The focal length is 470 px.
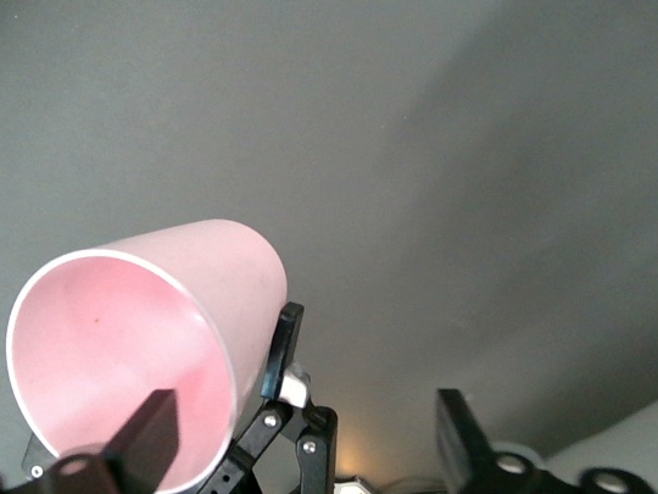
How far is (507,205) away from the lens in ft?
1.891

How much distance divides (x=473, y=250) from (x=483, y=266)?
1.09 inches

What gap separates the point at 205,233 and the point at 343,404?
1.954ft

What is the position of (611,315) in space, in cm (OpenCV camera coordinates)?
(39.1, 9.5, 65.0)

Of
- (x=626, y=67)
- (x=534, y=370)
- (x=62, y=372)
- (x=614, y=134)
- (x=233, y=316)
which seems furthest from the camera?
(x=534, y=370)

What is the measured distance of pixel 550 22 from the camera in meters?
0.480

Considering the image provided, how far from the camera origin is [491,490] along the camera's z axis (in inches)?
4.09

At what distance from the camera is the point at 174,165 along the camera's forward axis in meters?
0.555

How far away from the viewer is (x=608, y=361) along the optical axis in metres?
0.689

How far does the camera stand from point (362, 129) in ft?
1.752

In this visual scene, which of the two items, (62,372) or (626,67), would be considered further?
(626,67)

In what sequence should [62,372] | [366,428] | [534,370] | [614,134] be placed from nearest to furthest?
1. [62,372]
2. [614,134]
3. [534,370]
4. [366,428]

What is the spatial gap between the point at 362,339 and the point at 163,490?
0.505 m

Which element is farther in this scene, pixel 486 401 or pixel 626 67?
pixel 486 401

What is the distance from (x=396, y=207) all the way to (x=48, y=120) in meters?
0.417

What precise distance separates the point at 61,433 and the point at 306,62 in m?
0.428

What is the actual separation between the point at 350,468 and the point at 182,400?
2.193ft

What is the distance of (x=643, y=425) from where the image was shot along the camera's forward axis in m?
0.717

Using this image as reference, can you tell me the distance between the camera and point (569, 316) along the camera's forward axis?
2.132 feet

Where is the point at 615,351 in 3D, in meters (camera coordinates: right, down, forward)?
(0.416, 0.152, 0.680)

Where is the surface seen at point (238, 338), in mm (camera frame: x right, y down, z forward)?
(-31, 31, 159)

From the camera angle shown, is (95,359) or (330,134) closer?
(95,359)

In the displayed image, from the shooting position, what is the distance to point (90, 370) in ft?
0.634
